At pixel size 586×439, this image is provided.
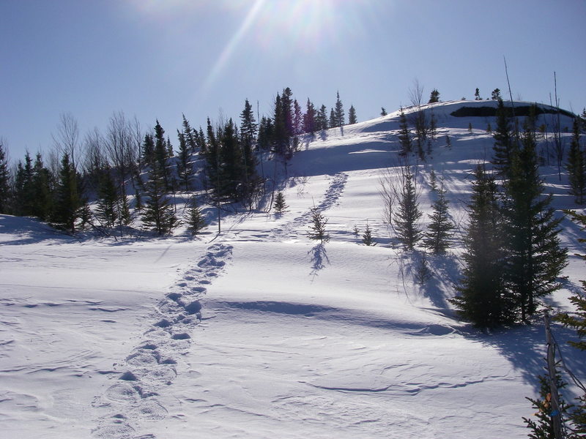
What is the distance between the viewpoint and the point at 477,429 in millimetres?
3361

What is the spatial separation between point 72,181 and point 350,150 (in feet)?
111

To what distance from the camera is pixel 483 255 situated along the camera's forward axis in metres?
6.97

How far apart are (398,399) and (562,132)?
5260cm

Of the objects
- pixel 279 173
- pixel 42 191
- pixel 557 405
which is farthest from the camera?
pixel 279 173

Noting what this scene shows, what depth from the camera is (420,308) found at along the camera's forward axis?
25.4 ft

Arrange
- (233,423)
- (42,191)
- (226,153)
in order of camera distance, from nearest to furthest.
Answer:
(233,423), (42,191), (226,153)

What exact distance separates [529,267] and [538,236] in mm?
747

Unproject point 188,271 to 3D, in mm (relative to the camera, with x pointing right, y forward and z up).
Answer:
(-2812, 8508, -1411)

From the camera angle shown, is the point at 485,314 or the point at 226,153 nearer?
the point at 485,314

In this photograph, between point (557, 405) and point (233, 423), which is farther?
point (233, 423)

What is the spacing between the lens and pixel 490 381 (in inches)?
163

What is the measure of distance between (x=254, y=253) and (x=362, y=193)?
18680 mm

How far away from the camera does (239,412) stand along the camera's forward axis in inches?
144

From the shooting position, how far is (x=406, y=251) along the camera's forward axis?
12.0 metres

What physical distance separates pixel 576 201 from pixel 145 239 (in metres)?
27.7

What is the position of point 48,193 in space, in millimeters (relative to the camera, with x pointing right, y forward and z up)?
(-15653, 20234, 1666)

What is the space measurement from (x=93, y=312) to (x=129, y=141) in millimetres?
38848

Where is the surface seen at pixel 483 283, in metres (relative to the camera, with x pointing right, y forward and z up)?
(4.11, 6.80, -1.38)

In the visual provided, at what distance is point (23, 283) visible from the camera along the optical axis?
695cm

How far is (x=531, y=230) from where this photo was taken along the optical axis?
717cm

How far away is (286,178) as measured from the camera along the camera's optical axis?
129 ft

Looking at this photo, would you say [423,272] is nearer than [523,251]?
No
